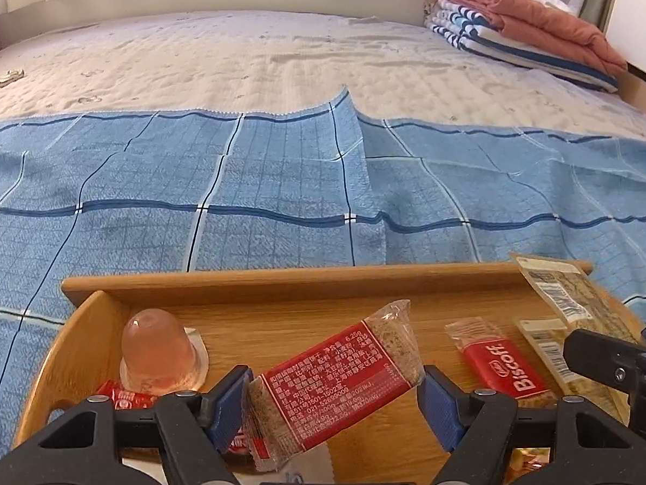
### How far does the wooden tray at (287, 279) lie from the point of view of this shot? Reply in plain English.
The depth is 22 centimeters.

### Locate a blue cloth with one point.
(232, 217)

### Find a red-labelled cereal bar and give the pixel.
(335, 385)

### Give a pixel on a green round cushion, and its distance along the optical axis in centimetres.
I'd need a view that shows the green round cushion, and this one doesn't.

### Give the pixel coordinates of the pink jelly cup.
(157, 352)

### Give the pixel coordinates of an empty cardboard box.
I don't see an empty cardboard box.

